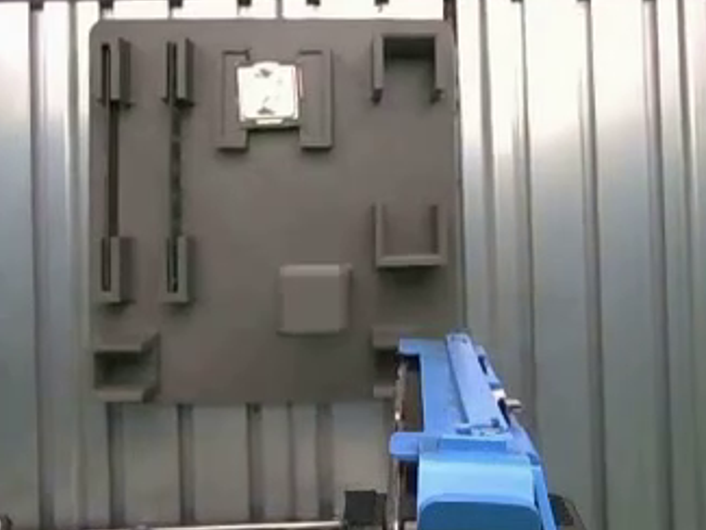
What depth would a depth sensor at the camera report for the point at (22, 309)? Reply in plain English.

Measured from the camera, the point at (22, 309) is 505 millimeters away.

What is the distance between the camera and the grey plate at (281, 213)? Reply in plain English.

The range from the camera to the grey plate at (281, 213) is 489 millimeters.

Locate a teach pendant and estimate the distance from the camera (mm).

I'd need a view that shows the teach pendant, and this one doesn't.

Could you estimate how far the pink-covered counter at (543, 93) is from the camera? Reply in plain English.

This photo doesn't show any pink-covered counter.

